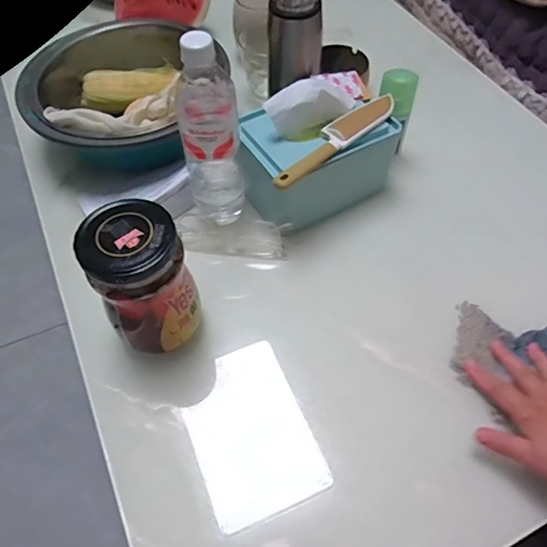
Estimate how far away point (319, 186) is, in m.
0.537
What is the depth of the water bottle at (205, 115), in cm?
52.7
